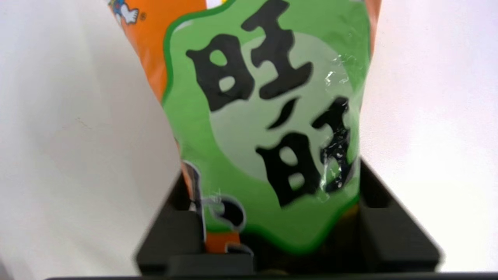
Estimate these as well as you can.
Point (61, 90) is 0.0 centimeters above the table.
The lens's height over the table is 12.7 centimeters.
